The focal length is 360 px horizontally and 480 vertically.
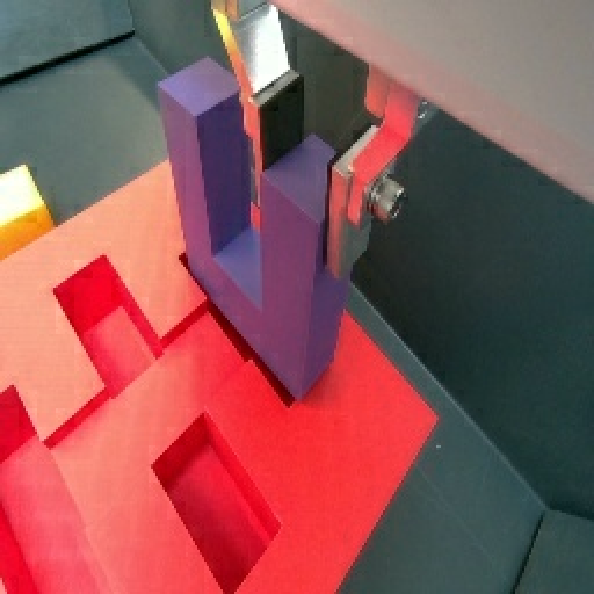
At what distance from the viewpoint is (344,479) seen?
0.625 feet

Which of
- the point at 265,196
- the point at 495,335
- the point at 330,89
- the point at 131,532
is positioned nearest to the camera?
the point at 265,196

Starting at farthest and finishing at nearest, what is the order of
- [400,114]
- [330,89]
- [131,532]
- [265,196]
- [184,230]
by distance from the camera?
1. [330,89]
2. [184,230]
3. [131,532]
4. [265,196]
5. [400,114]

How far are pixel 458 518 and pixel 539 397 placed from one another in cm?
8.1

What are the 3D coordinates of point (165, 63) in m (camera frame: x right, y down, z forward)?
(-0.140, -0.196, 0.404)

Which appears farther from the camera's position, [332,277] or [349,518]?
[349,518]

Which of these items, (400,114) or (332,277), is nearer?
(400,114)

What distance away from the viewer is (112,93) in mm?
378

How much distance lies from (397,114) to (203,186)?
4.17 inches

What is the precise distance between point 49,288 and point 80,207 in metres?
0.117

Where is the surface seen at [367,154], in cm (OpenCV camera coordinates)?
(2.3, -3.2, 10.8)

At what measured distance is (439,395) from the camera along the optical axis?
0.281 meters

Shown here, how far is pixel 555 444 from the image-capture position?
239mm

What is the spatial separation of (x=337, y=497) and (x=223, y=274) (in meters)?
0.107

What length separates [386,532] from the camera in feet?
0.765

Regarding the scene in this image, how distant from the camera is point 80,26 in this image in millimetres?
394

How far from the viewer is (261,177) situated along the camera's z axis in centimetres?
13.9

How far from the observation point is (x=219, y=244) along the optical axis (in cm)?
20.3

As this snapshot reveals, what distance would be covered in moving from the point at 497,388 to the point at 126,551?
0.244m

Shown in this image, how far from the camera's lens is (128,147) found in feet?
1.142

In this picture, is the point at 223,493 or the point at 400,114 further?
the point at 223,493

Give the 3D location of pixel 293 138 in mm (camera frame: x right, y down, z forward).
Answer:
(1, -47, 142)

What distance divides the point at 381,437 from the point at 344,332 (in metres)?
0.052
